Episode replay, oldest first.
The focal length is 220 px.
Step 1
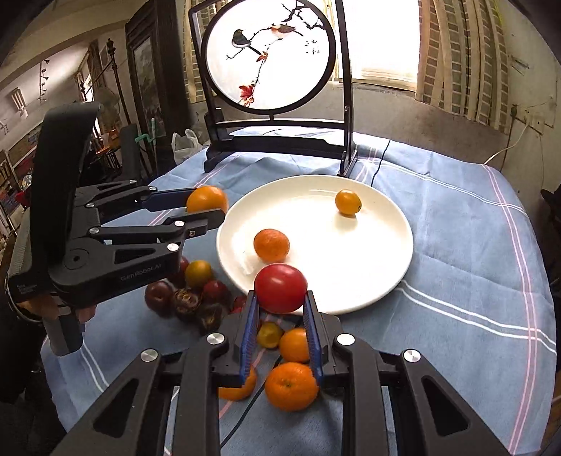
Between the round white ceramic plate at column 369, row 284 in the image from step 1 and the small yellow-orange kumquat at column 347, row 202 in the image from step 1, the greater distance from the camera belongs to the small yellow-orange kumquat.
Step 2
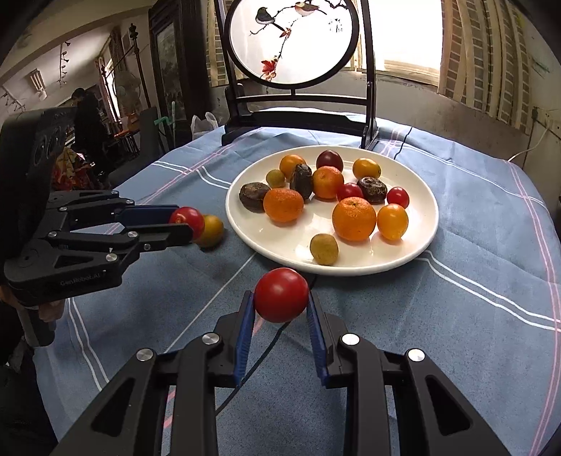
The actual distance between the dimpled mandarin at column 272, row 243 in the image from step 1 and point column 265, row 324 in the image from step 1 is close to 94 mm.
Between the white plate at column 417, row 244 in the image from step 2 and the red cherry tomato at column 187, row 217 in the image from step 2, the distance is 203 mm.
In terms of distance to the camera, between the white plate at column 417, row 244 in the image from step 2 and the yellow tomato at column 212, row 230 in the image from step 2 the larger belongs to the yellow tomato.
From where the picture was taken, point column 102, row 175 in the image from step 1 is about 2812 mm away.
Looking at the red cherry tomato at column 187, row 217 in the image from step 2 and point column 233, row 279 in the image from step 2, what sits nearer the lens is the red cherry tomato at column 187, row 217 in the image from step 2.
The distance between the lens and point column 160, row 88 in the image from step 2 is 1451 mm.
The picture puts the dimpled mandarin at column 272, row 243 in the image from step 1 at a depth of 258 mm.
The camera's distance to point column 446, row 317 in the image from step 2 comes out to 146 mm.
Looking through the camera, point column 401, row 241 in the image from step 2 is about 209 mm away.
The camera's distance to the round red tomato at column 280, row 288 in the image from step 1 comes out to 111 mm.
